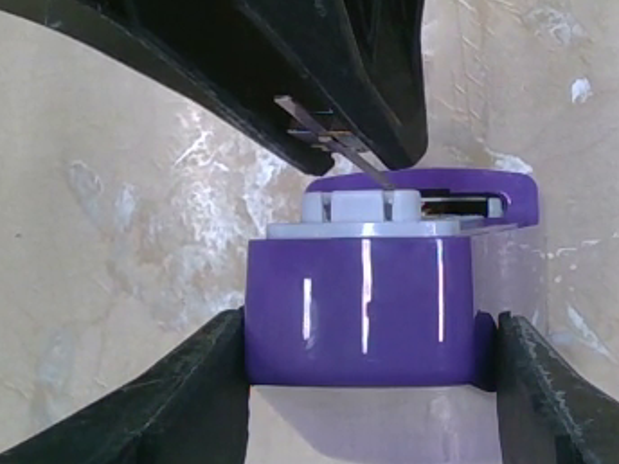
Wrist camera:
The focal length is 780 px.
The range from the camera to the surface at [294, 252] is 13 centimeters.
The range from the camera to the surface at [296, 250] is 13 centimeters.
Of the surface at [267, 279] and the surface at [202, 297], the one in front from the camera's view is the surface at [267, 279].
The estimated depth of the surface at [321, 151] from the camera is 19 centimeters.
The surface at [450, 35] appears at a camera distance of 33 centimeters.
Seen from the camera, the surface at [8, 87] lies at a depth of 37 centimeters.
